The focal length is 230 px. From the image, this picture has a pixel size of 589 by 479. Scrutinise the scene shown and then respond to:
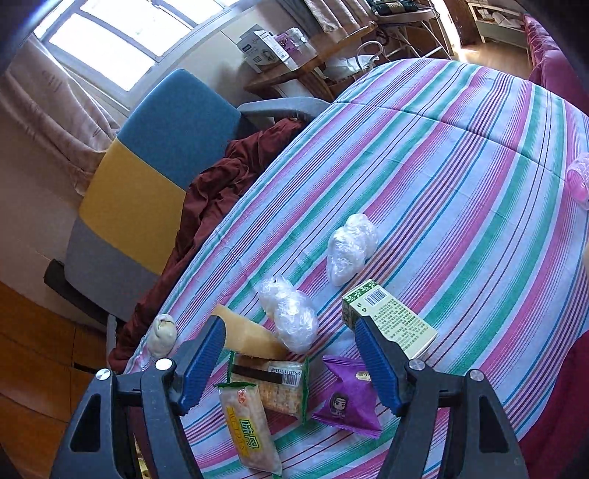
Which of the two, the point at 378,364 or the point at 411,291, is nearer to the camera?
the point at 378,364

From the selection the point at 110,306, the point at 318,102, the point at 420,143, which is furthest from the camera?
the point at 110,306

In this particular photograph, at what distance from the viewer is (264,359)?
0.200 metres

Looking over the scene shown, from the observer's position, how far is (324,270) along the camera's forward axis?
8.93 inches

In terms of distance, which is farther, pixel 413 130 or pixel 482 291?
pixel 413 130

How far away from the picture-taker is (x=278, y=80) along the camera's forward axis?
639mm

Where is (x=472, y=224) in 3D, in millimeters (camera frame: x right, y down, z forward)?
(159, -29, 148)

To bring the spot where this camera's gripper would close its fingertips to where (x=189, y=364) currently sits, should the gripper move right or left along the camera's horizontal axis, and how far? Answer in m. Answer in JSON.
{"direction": "left", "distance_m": 0.039}

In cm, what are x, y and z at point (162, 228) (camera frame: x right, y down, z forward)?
(-51.1, -11.7, 80.5)

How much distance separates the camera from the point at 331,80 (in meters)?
0.684

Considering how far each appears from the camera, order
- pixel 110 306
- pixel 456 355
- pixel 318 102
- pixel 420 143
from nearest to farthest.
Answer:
1. pixel 456 355
2. pixel 420 143
3. pixel 318 102
4. pixel 110 306

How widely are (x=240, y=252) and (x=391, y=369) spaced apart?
0.278 metres

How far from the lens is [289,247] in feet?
0.886

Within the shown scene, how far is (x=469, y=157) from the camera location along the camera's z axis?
0.167m

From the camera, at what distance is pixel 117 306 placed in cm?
86.7

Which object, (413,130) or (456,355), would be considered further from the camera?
(413,130)

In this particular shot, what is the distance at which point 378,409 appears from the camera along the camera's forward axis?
137 millimetres

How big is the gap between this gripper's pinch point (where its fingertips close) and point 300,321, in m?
0.060

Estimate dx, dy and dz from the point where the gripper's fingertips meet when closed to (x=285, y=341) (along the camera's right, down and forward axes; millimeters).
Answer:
(-5, 35, 55)

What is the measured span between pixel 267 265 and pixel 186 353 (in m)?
0.202

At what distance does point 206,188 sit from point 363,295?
0.484 metres

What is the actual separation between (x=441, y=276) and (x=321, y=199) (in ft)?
0.552

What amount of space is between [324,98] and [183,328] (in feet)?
2.667

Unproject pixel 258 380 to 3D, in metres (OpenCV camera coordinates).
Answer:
(-0.029, 0.116, 0.190)

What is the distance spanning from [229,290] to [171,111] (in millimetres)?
765

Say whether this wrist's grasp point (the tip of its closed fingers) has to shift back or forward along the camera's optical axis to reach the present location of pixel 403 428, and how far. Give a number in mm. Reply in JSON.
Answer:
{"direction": "back", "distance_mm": 84}

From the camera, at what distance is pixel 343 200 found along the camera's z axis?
0.249 metres
